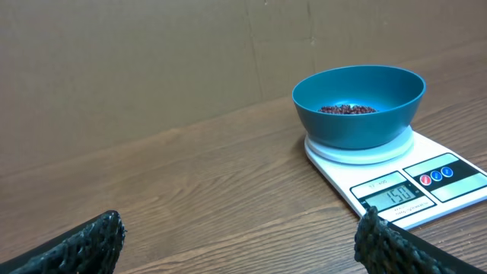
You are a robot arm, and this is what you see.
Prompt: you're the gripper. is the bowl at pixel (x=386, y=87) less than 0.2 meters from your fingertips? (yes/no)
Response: No.

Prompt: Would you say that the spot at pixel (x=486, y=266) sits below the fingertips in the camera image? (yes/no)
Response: Yes.

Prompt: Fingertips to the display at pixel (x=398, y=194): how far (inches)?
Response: About 9.8 inches.

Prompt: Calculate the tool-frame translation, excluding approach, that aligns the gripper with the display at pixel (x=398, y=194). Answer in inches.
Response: Right by 6.8 inches and down by 4.1 inches.

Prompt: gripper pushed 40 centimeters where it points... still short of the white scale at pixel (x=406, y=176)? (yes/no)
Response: No.

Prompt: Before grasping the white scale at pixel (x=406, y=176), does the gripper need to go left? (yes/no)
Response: No.

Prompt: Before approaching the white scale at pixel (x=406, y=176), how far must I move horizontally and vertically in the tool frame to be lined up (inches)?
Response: Right by 7.5 inches and down by 3.7 inches.

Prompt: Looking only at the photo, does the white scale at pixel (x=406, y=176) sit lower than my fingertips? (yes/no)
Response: No.

